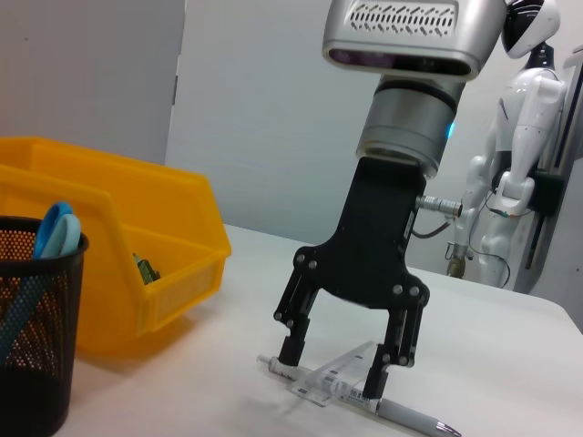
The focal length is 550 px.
Input: Now determine: the point at (455, 140) or the point at (220, 29), which is farther from the camera?
Output: The point at (455, 140).
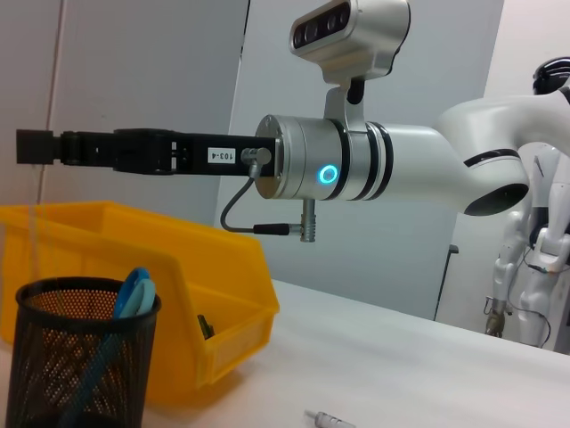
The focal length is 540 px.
Input: Now determine: the point at (305, 114) or the point at (472, 243), which is farther from the camera?
Output: The point at (472, 243).
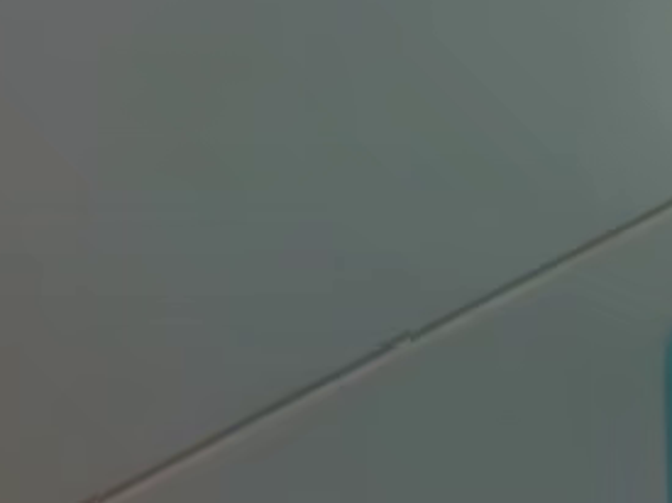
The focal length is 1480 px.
Input: Now determine: the point at (3, 186) or the point at (377, 374), which is farther from the camera?
Output: The point at (377, 374).
